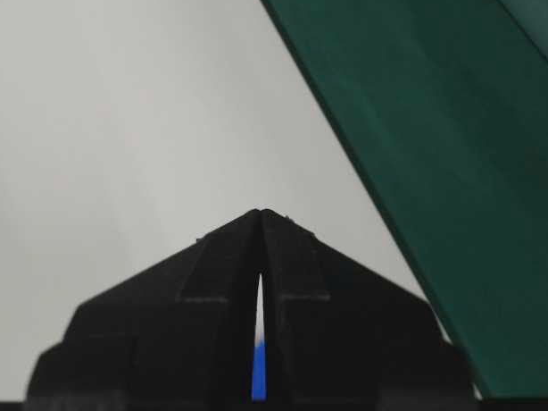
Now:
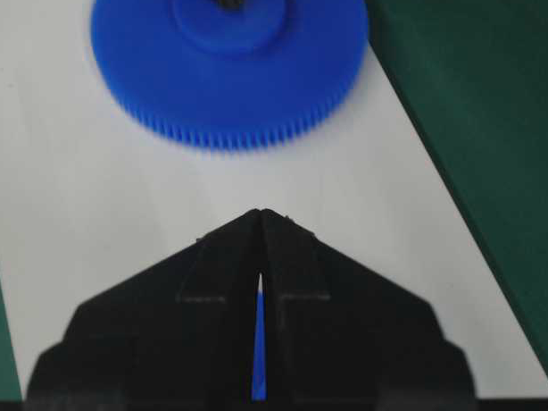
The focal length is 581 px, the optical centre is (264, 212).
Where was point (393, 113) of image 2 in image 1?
[346, 179]
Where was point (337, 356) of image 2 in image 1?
on the gripper
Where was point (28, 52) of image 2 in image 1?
[0, 130]
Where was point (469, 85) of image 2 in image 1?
[415, 147]
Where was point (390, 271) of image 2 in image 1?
hidden
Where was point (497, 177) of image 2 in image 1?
[444, 233]
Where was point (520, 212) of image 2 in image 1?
[466, 266]
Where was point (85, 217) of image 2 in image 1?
[61, 290]
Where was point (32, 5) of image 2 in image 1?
[3, 84]
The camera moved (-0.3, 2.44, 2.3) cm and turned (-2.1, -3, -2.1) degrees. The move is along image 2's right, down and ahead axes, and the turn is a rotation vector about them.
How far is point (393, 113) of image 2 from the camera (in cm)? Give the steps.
In image 1: (346, 179)
Lens distortion: small
Corrected for the turn = (346, 179) rotated by (2.1, 3, 2.1) degrees = (379, 161)
Shift in y = 161 - 113 = 48 px
Pixels from centre = 161 - 212 = -51 px
Depth = (focal length * move down - pixels from centre * move ahead) / shift = (581 * 2.44 - (-51) * 2.3) / 48 = (1417.64 - (-117.3)) / 48 = 1534.94 / 48 = 32.0 cm
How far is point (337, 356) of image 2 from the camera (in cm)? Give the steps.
In image 1: it moves with the camera, so can't triangulate
Depth: about 7.3 cm
